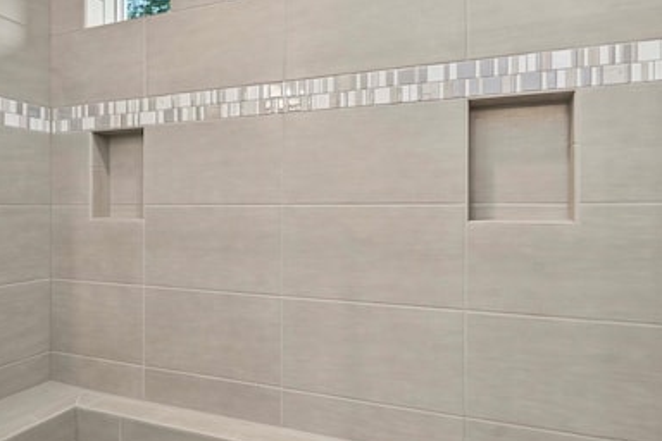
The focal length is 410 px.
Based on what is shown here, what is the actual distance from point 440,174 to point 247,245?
74cm

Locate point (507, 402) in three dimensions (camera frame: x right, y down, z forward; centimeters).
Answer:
(52, 53, 119)

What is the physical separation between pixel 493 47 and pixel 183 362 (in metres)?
1.56

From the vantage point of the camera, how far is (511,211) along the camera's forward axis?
3.96 feet

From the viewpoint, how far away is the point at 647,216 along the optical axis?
1024 mm

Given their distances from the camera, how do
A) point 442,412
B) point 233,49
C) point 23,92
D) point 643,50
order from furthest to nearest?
1. point 23,92
2. point 233,49
3. point 442,412
4. point 643,50

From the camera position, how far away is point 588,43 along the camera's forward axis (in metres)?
1.06

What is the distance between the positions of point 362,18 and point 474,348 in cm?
111

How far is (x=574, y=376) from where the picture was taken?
3.65 feet

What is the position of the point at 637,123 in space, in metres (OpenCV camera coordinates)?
(0.83, -0.26, 1.02)

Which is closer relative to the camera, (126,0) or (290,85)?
(290,85)

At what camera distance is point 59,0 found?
191cm

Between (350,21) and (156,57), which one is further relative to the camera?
(156,57)

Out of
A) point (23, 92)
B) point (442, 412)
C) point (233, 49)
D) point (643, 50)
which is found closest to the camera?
point (643, 50)

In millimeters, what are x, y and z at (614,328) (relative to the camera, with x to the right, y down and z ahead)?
(774, 288, 1067)

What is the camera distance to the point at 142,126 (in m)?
1.73

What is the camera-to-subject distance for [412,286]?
1287 mm

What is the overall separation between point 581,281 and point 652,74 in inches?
23.0

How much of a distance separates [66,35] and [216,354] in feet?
5.04

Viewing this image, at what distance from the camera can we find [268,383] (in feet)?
4.97

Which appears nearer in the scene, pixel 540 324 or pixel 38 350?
pixel 540 324

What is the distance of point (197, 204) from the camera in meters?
1.62

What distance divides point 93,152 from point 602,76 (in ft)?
6.33
